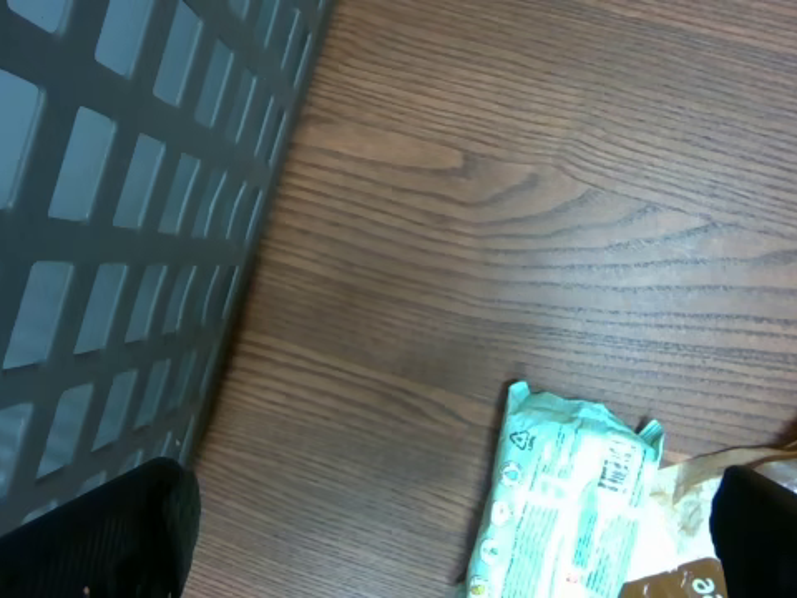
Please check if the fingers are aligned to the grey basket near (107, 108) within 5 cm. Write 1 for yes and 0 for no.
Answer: 0
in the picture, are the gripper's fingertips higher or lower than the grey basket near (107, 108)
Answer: lower
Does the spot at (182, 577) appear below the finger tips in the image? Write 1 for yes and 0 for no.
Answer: 1
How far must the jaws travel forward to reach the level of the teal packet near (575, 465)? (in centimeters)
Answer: 12.6 cm
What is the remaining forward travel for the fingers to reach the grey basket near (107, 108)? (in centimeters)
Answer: 6.6 cm
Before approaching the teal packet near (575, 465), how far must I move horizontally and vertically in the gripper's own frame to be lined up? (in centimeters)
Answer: 6.2 cm right, then 11.2 cm down
